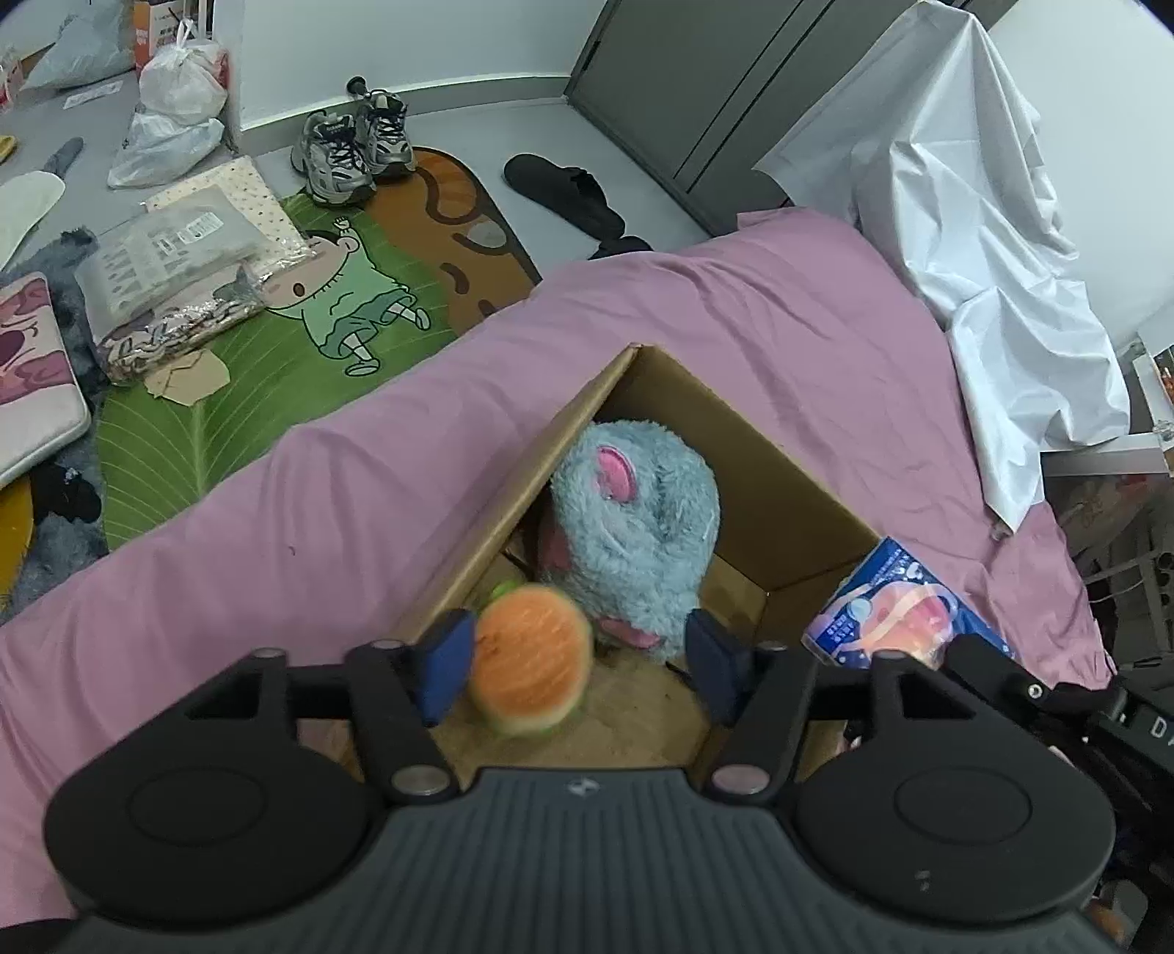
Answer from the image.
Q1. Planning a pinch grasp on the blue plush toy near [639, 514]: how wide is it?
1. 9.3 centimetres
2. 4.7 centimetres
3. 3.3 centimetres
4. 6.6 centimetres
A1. 4. 6.6 centimetres

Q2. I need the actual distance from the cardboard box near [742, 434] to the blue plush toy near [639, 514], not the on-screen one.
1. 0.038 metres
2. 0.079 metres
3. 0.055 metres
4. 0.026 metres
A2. 3. 0.055 metres

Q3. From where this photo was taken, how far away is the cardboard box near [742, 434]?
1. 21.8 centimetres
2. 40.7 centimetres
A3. 1. 21.8 centimetres

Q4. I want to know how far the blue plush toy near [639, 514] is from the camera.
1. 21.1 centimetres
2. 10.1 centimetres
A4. 1. 21.1 centimetres

